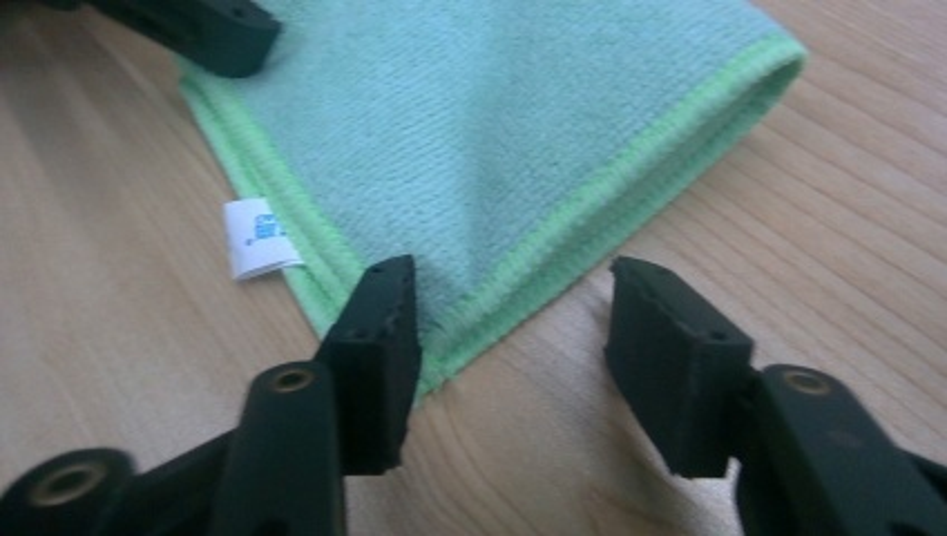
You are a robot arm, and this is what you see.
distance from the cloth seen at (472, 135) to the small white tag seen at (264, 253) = 6 cm
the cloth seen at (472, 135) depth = 12 cm
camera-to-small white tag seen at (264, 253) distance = 12 cm
